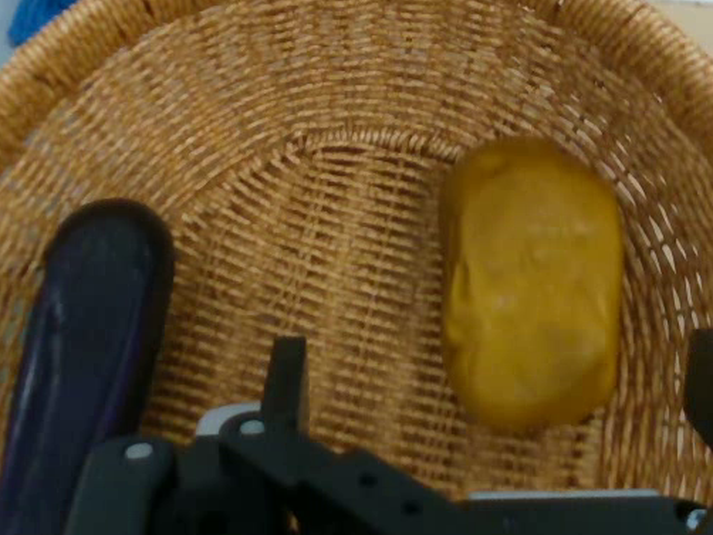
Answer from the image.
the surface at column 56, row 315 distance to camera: 0.276 metres.
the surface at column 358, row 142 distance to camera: 0.323 metres.
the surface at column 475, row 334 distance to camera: 0.256 metres.
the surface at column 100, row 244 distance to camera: 0.283 metres.
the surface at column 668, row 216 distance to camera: 0.281 metres.
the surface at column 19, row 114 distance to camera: 0.279 metres.
